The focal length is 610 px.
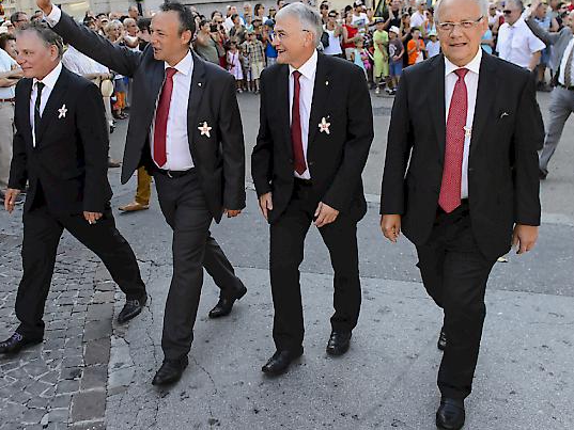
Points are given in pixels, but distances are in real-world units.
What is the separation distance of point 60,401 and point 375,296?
2.25 metres

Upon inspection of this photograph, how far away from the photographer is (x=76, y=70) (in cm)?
773

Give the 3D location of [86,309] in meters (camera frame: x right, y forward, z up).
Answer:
(-1.46, 4.45, -0.69)

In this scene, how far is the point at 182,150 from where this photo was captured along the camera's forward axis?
354 cm

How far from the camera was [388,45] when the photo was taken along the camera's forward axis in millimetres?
14468

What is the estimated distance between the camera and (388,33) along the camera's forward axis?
1476 cm

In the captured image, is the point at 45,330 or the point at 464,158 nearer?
the point at 464,158

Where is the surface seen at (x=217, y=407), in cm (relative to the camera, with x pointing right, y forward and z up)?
(-37, 329, -102)

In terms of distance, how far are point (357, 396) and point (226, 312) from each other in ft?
4.20

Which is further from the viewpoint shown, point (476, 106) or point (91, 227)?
point (91, 227)

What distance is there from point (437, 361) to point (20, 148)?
2.88m

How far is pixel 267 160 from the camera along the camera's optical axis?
352 cm

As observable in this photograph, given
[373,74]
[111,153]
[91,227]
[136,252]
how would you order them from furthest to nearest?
[373,74], [111,153], [136,252], [91,227]

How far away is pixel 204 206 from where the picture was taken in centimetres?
357

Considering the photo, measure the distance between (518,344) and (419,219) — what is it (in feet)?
4.26

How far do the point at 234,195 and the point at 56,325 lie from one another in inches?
66.6

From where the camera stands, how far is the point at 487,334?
12.8ft

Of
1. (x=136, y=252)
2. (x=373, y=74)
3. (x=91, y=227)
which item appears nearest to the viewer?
(x=91, y=227)

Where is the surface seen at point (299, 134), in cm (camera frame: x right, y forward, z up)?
(7, 338, 44)

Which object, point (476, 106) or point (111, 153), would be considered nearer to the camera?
point (476, 106)

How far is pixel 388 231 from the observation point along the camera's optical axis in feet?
10.5

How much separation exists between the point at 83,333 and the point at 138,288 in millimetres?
471

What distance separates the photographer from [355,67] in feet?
11.0
